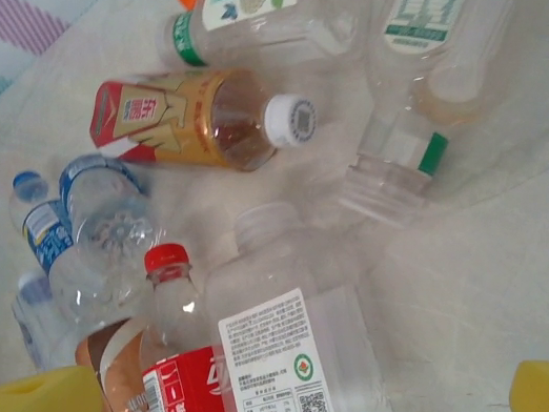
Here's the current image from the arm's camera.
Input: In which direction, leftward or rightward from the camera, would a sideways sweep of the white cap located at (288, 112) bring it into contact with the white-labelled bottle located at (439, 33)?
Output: rightward
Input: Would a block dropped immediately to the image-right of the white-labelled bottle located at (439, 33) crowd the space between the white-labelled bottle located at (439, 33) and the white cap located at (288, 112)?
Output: no
